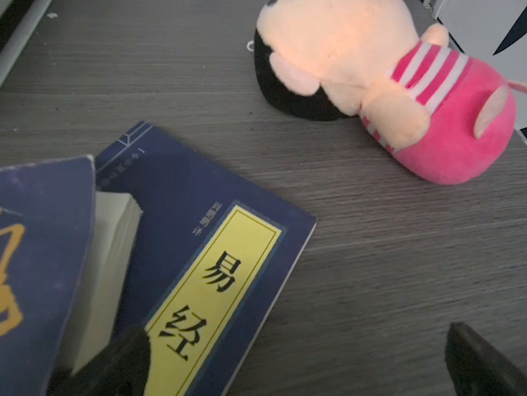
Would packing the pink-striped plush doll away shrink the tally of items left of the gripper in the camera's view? No.
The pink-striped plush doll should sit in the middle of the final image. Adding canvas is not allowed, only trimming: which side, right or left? Left.
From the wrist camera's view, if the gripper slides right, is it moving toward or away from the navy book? Away from.
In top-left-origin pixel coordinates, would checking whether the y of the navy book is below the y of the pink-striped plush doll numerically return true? No.
